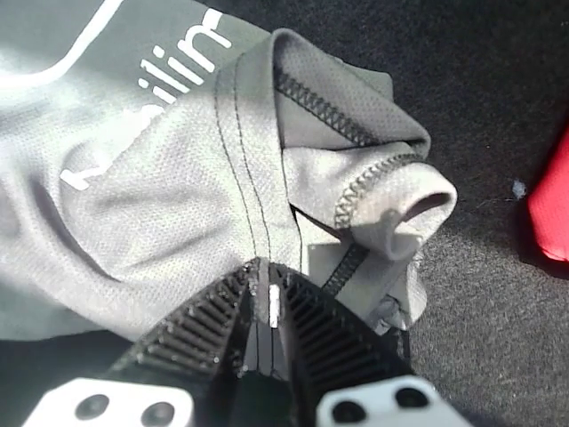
**Question:** Figure out whether the spot at (508, 334) or the spot at (345, 343) is nearer the camera.
**Answer:** the spot at (345, 343)

**Question:** Does the spot at (392, 374) appear deeper in the image than the spot at (490, 221)? (yes/no)
**Answer:** no

**Question:** Estimate the camera's range to the spot at (445, 65). No need to be exact.
**Answer:** 16 centimeters

**Question:** How much distance separates the camera from the spot at (208, 318)? No need to be exact.
**Answer:** 10 centimeters

**Question:** Find the distance between the spot at (445, 65) and the spot at (508, 334). No need to be exact.
**Answer:** 14 centimeters

**Question:** Estimate the distance between the camera and the spot at (511, 155). No need to be exact.
**Answer:** 17 centimeters

